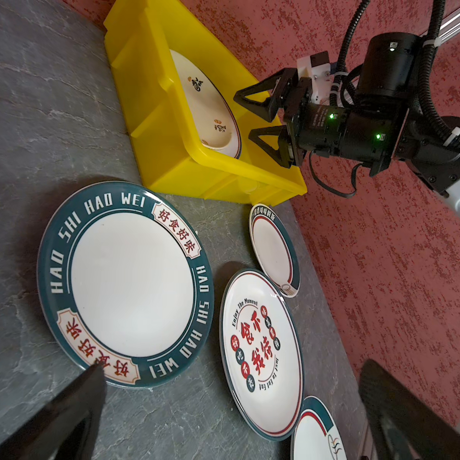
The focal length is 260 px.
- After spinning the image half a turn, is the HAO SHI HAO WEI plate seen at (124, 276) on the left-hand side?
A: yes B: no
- B
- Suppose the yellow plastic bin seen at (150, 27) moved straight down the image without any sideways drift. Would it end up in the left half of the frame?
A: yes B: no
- A
